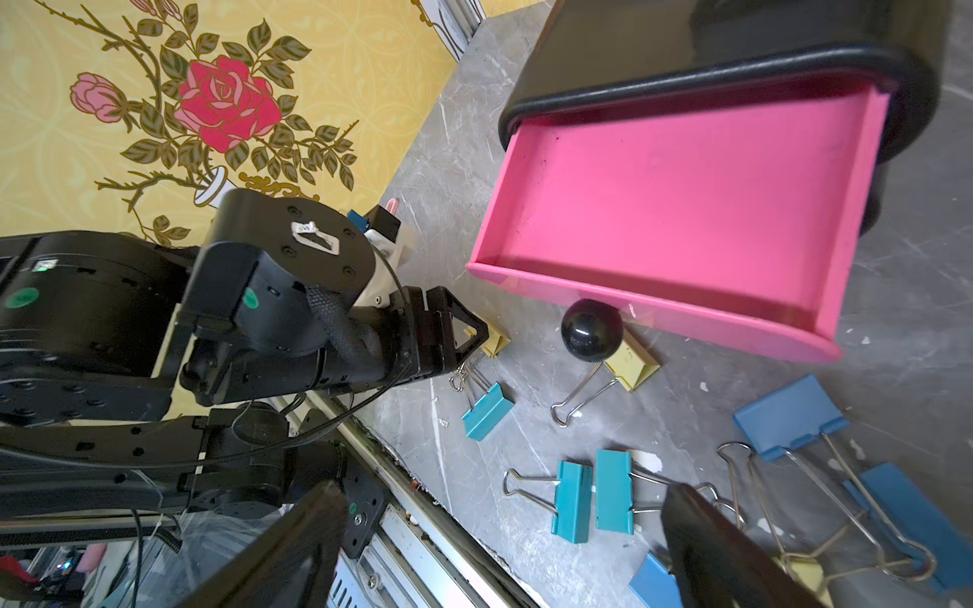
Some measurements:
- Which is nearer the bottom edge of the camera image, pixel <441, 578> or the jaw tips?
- pixel <441, 578>
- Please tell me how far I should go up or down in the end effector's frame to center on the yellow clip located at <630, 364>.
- down 7.5 centimeters
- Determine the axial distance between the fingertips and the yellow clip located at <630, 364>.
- approx. 16.6 centimeters
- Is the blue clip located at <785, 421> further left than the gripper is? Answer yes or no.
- no
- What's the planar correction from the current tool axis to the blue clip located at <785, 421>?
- right 18.1 centimeters / down 7.0 centimeters
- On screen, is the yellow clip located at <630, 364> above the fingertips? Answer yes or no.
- yes
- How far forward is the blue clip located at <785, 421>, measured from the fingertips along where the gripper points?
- approx. 10.2 centimeters
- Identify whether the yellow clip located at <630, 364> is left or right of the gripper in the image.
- right
